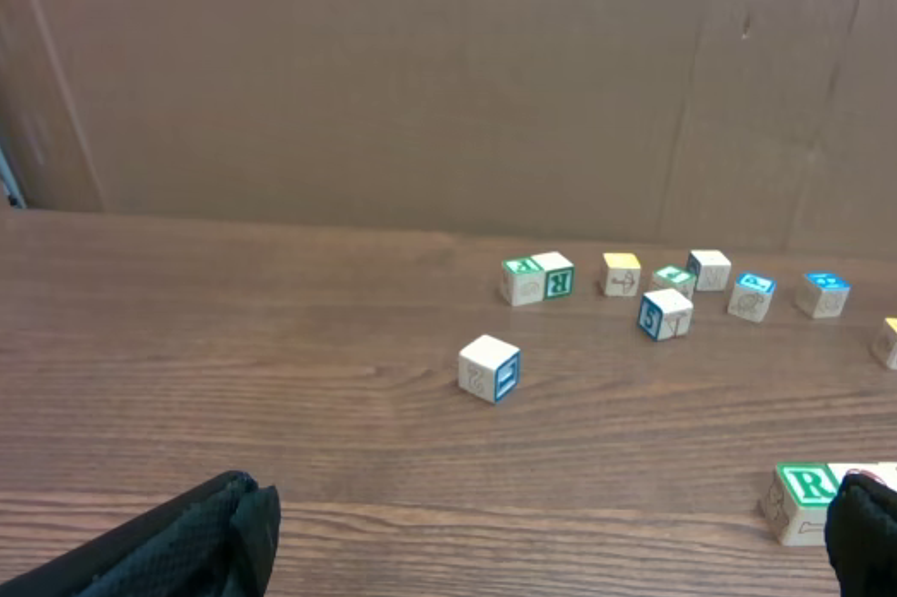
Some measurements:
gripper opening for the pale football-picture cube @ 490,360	0.044 metres
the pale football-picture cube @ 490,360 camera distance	0.365 metres
